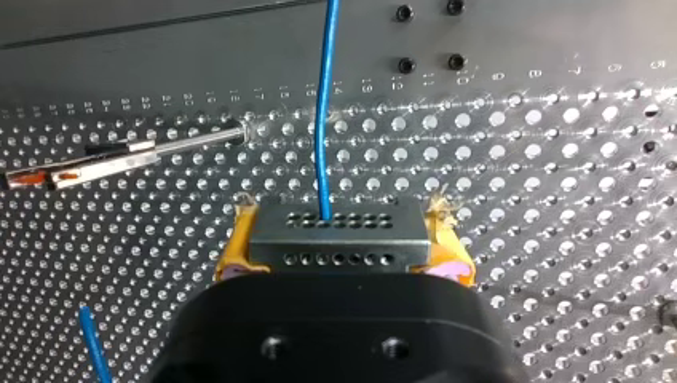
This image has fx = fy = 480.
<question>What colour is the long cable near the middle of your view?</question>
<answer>It is blue.</answer>
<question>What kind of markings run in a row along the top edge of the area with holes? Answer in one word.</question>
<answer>Numbers</answer>
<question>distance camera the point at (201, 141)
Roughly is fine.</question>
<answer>12 inches</answer>
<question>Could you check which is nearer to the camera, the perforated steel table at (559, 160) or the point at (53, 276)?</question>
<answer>The perforated steel table at (559, 160)</answer>
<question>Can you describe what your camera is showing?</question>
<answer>I see a metal surface full of holes, with a blue cable running up to a gripper at the bottom of the view, another piece of blue cable at the lower left and a metal tool-like object on the left.</answer>
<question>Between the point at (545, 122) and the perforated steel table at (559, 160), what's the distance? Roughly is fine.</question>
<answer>1 inch</answer>
